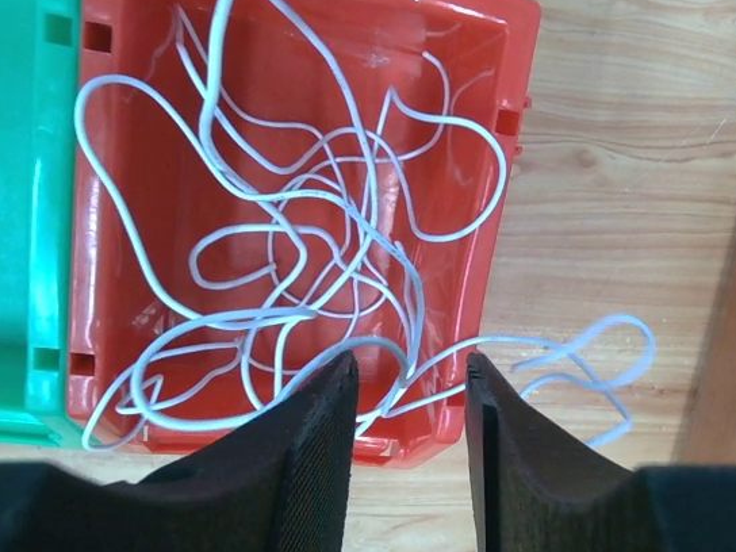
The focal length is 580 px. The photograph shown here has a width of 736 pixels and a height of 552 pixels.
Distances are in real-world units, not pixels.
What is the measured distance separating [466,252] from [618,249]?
12.2 cm

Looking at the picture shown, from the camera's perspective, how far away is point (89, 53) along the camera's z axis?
158mm

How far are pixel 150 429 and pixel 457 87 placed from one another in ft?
0.535

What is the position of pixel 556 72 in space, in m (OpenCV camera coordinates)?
(0.081, -0.087, 0.243)

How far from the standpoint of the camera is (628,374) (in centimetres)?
28.0

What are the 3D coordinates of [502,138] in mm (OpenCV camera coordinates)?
(40, -41, 171)

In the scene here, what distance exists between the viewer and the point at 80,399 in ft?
0.590

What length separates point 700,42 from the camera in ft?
0.798

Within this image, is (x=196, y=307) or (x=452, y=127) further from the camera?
(x=196, y=307)

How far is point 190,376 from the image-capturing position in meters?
0.232

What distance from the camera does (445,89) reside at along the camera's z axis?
0.727 feet

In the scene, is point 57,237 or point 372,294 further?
point 372,294

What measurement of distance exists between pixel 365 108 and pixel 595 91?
0.331 feet

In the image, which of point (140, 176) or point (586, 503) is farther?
point (140, 176)

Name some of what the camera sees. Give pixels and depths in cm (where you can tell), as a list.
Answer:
- white cables (329,287)
- red bin (516,50): 16.5 cm

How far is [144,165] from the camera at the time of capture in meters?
0.188

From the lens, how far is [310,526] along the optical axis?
0.087 m

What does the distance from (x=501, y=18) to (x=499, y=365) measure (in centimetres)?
16.3
